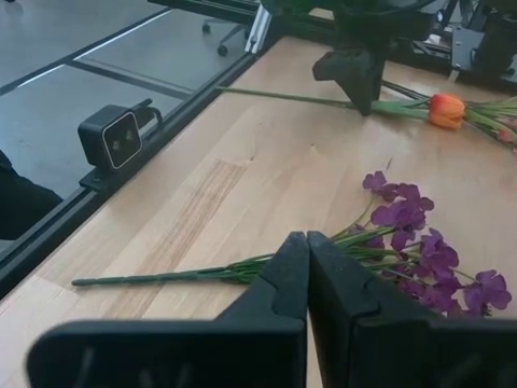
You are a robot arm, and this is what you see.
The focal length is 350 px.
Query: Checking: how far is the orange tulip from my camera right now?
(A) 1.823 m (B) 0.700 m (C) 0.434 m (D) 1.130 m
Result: (C)
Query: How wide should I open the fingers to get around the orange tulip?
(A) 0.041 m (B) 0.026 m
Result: (A)
